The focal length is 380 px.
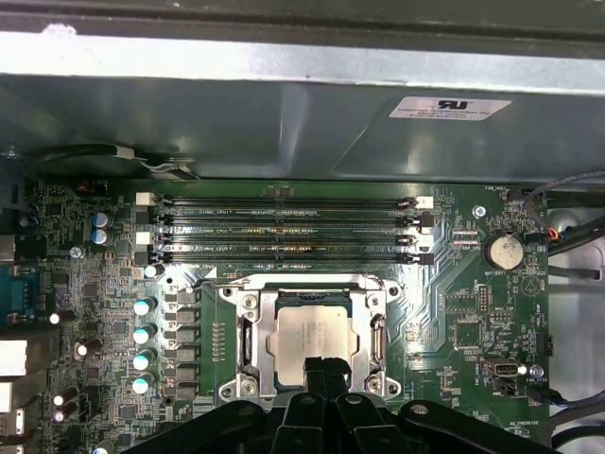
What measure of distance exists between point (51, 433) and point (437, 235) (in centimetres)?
23.9

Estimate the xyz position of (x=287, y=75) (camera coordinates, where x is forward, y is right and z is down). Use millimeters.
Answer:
(64, -2, -27)

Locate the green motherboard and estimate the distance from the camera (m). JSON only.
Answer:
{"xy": [454, 313], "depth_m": 0.218}

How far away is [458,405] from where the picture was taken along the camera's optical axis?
21.7cm

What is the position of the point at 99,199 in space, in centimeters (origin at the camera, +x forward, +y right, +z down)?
(20.6, -11.1, -1.8)

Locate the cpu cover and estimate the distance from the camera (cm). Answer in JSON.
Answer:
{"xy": [312, 299], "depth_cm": 20.7}

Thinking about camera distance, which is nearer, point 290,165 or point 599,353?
point 290,165

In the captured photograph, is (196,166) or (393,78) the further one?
(196,166)

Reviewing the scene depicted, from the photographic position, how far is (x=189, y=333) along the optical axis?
200 millimetres

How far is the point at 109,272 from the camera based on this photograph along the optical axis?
8.06 inches

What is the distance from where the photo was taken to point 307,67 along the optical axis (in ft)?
0.212

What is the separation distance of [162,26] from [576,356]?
28.8cm

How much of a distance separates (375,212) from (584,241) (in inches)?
5.43

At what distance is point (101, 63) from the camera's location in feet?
0.205

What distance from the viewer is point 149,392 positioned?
8.04 inches

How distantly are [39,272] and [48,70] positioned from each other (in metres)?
0.179

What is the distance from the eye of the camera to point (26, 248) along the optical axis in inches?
7.37

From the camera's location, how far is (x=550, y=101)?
0.100 metres

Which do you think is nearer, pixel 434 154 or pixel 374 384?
pixel 434 154
